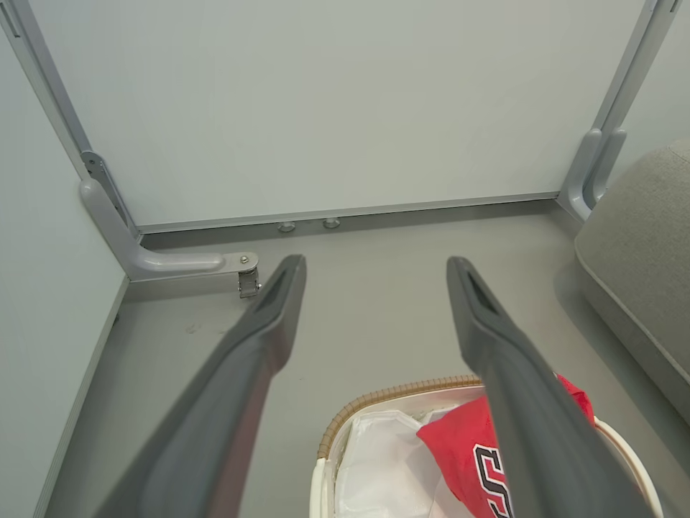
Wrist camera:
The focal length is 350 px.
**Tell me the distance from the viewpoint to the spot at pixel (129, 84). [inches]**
approximately 20.5 in

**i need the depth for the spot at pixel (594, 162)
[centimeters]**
approximately 75.6 cm

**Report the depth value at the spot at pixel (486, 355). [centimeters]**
approximately 7.8 cm

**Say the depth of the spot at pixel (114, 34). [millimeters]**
approximately 473 mm

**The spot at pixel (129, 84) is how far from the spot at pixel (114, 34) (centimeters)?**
approximately 6.8 cm

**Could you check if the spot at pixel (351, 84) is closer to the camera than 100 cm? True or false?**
true

